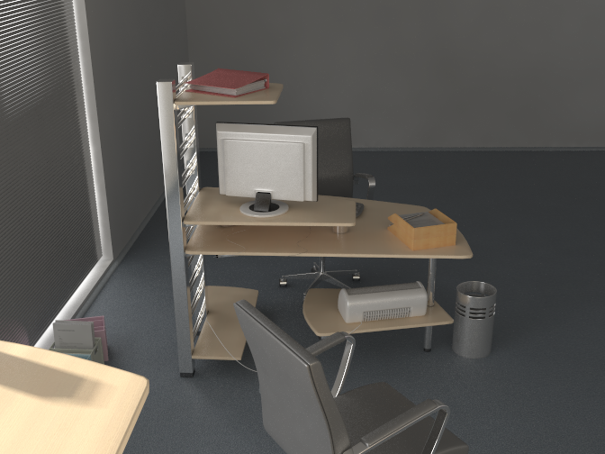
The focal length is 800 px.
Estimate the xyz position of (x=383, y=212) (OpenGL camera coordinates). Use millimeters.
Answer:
(443, 79, -4430)

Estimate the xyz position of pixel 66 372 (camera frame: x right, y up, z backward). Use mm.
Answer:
(-432, -266, -1424)

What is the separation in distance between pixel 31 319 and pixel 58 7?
1861mm

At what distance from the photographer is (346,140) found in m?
5.16

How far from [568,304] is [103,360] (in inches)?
111

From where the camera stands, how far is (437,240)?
3928 mm

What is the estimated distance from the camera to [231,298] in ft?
15.7

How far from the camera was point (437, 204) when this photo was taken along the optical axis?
22.3ft

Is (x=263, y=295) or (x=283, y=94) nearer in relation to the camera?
(x=263, y=295)

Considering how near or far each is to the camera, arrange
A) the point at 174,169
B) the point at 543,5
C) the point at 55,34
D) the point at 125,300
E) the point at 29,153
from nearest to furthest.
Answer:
the point at 174,169, the point at 29,153, the point at 55,34, the point at 125,300, the point at 543,5

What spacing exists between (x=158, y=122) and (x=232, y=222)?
129 inches

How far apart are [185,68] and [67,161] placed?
1229 mm

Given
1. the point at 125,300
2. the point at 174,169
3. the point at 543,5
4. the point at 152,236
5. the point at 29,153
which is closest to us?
the point at 174,169

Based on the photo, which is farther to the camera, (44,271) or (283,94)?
(283,94)

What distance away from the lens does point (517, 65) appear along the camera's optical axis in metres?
8.02

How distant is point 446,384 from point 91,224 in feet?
8.55

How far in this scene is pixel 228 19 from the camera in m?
8.02

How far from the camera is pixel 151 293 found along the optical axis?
519 centimetres

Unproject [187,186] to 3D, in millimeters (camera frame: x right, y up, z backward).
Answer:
(-623, 217, -4313)

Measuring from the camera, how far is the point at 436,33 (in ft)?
26.1

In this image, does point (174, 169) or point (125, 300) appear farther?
point (125, 300)

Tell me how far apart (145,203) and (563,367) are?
11.7ft

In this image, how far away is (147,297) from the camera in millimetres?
5119
